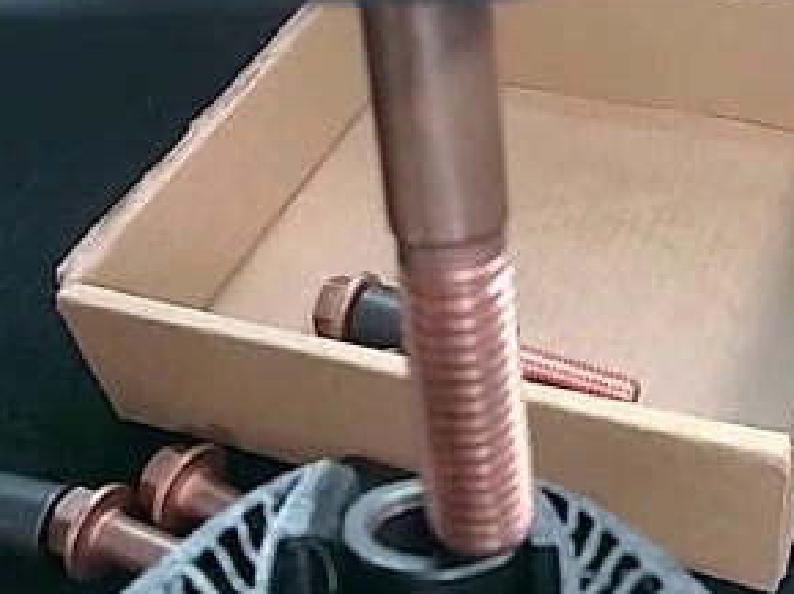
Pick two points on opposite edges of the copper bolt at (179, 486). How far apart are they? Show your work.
Physical size ≈ 1.9 cm
Edges: (140, 506), (223, 465)
Apparent size = √((223 − 140)² + (506 − 465)²) = 93 px
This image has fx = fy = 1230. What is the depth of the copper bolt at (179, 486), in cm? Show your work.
Depth = focal length × physical size / apparent size = 1230 × 1.9 / 93 = 25.1 cm
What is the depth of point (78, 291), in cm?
25.7
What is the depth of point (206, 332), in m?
0.246
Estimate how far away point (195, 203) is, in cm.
29.8
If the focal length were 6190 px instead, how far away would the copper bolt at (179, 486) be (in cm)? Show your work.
Depth = focal length × physical size / apparent size = 6190 × 1.9 / 93 = 126.5 cm
